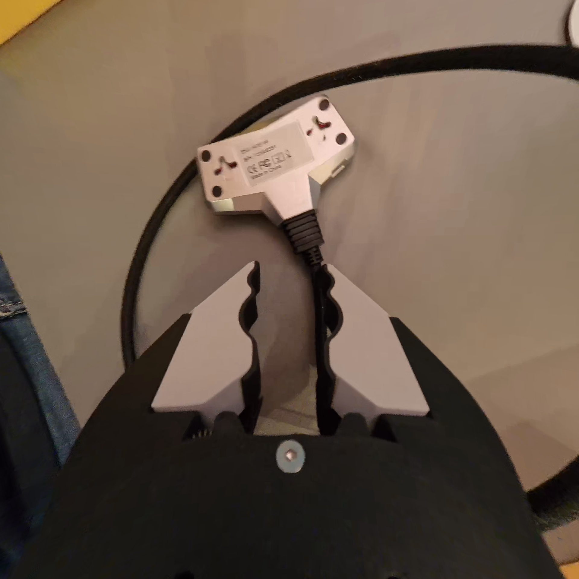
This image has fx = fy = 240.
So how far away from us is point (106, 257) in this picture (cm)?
Around 17.9 centimeters.
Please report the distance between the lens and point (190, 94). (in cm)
The camera is 17.0 centimeters from point (190, 94).
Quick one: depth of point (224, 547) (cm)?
Approximately 3.9 centimeters.
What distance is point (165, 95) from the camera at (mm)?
Roughly 172 millimeters.
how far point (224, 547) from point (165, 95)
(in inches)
Close to 9.3 inches.
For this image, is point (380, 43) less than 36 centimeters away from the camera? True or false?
true
